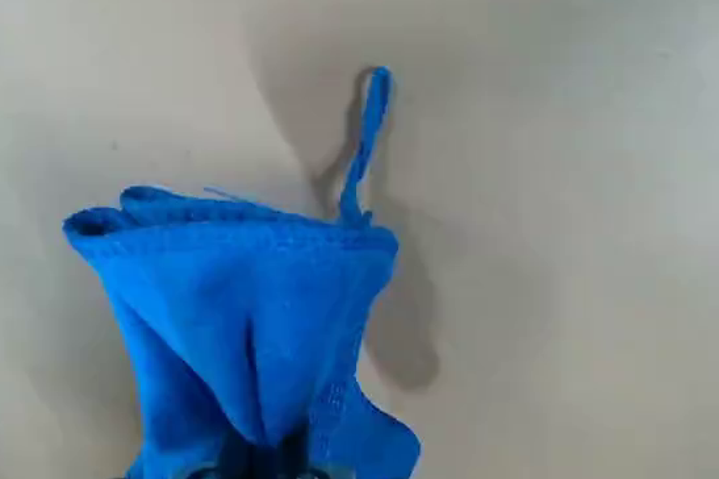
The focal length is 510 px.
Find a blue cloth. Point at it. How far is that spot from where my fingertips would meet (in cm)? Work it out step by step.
Where the fingertips would meet: pixel (272, 436), depth ~ 15.6 cm
Blue cloth: pixel (241, 300), depth ~ 12.9 cm
Ahead = object depth - fingertip depth = 12.9 - 15.6 = -2.7 cm
Right of the fingertips ~ -0.6 cm
Down from the fingertips ~ -4.4 cm
Distance = sqrt(ahead**2 + right**2 + down**2) = sqrt((-2.7)**2 + (-0.6)**2 + (-4.4)**2) = 5.2 cm
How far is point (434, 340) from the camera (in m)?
0.237
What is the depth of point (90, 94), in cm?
21.6
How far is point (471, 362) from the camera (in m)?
0.239
